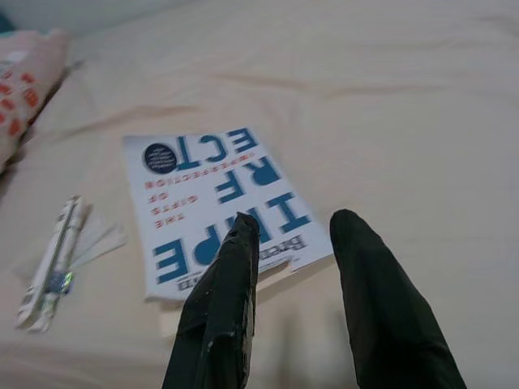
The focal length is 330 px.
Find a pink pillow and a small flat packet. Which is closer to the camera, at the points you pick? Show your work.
Pink pillow: pixel (25, 77), depth ~ 62.2 cm
Small flat packet: pixel (53, 262), depth ~ 33.6 cm
Compare the depths: 33.6 < 62.2
Answer: small flat packet
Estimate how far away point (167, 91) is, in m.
0.55
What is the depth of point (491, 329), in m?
0.20
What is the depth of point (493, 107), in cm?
30.8
